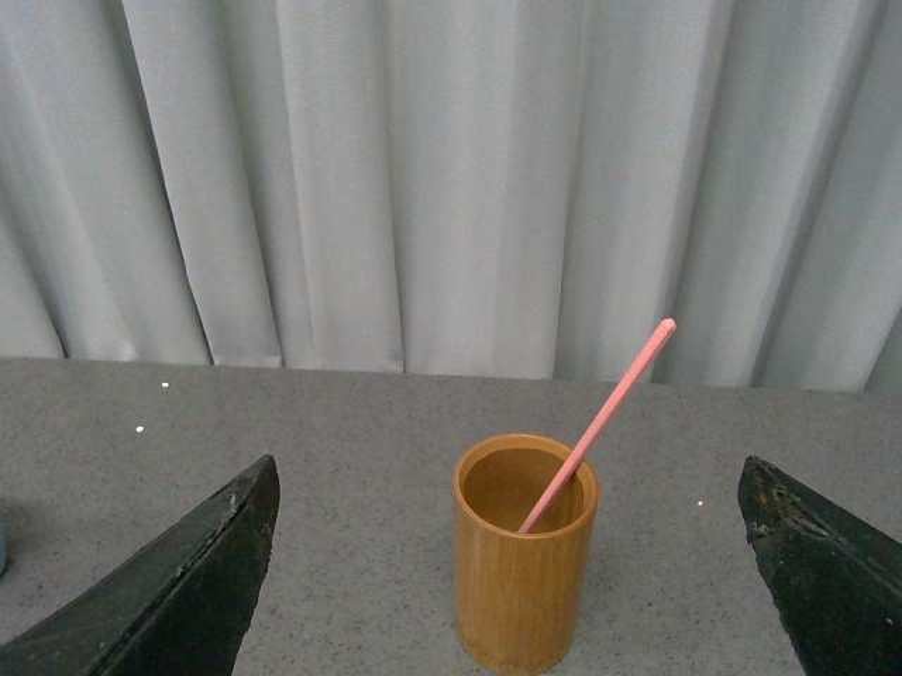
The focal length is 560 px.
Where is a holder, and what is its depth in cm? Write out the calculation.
Location: (522, 568)
Opposite edges: (455, 554), (587, 554)
Span in the image = 587 - 455 = 132 px
Real span ~ 7.4 cm
Depth = focal length * real span / span in the image = 560 * 7.4 / 132 = 31.4 cm
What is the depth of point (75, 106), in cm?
50.9
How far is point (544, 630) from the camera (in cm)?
32.5
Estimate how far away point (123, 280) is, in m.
0.604
